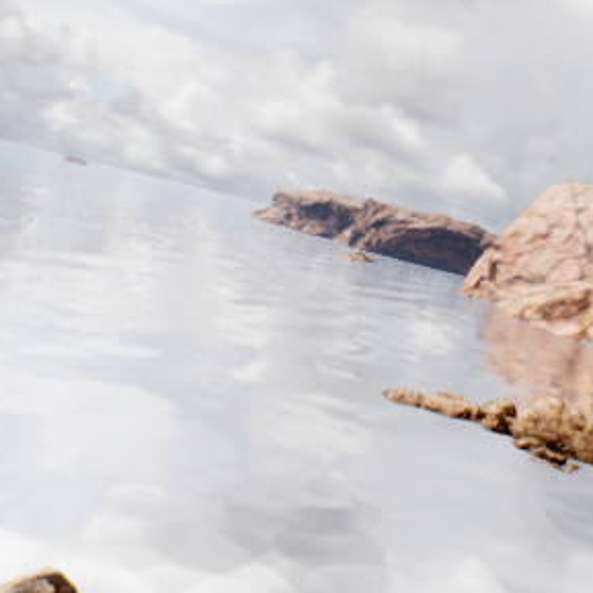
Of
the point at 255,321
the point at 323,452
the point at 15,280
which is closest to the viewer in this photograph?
the point at 323,452

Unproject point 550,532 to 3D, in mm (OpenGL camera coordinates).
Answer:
(10129, -9051, -26829)

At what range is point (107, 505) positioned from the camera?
2191cm

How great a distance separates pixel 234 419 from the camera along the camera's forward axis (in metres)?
31.5

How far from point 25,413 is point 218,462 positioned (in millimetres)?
7548

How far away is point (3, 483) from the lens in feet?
72.1

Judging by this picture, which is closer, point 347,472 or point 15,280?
point 347,472

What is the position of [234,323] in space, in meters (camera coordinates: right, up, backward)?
(-4.43, -1.63, -51.84)

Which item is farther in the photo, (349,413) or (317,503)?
(349,413)

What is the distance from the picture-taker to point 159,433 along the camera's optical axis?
28.1m

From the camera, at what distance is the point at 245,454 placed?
2793cm

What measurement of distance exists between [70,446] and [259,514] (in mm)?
7242

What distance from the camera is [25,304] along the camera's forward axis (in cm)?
4310

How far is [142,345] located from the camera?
3986cm

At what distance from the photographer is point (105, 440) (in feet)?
86.9

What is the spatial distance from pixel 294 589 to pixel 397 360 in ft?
110

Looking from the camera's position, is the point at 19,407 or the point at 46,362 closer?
the point at 19,407

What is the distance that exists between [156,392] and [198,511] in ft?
35.4

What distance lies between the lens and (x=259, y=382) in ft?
124

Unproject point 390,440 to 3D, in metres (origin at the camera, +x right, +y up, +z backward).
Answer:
(4.78, -6.74, -33.39)

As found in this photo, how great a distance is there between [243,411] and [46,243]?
43.6 metres

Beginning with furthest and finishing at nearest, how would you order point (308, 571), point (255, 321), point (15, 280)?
point (255, 321), point (15, 280), point (308, 571)

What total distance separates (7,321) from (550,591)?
30.2 meters
